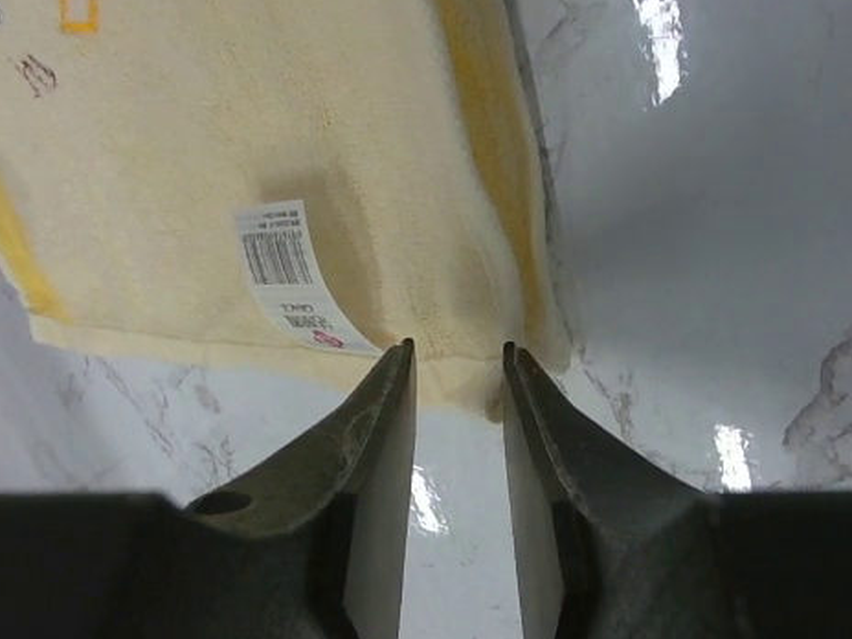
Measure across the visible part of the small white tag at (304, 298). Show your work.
True span: about 4.1 cm
Opposite edges: (257, 207), (331, 349)
Span in pixels = sqrt((331 - 257)^2 + (349 - 207)^2) = 160 px
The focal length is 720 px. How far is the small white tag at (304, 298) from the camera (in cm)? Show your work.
Depth = focal length * true span / span in pixels = 720 * 4.1 / 160 = 18.4 cm
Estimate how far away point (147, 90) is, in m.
0.183
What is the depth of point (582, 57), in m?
0.126
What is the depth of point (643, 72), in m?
0.121
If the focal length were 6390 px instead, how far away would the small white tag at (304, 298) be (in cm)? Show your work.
Depth = focal length * true span / span in pixels = 6390 * 4.1 / 160 = 163.7 cm
